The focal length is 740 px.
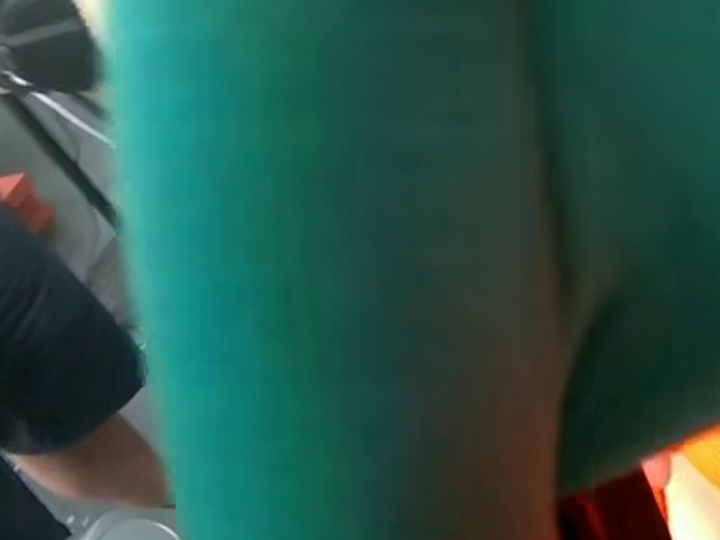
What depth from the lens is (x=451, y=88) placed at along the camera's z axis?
6.4cm

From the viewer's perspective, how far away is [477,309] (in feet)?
0.219

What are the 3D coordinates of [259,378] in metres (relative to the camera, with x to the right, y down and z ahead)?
(-0.009, 0.009, 0.065)

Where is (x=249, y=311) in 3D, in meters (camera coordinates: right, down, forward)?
(-0.010, 0.004, 0.064)

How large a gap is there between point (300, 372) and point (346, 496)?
0.039 ft

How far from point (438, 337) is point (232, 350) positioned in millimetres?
18

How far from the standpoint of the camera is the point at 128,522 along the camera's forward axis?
0.433m

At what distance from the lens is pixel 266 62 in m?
0.063

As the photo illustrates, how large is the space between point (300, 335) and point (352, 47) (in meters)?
0.025

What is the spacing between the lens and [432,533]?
68 mm

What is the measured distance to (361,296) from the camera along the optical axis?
0.064m

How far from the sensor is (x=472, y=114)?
6.4 centimetres

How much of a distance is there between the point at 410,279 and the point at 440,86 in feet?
0.055

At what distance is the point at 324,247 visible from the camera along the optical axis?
0.207 feet

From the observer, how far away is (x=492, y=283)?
67 mm

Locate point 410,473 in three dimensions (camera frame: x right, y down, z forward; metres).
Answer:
(0.004, 0.018, 0.067)
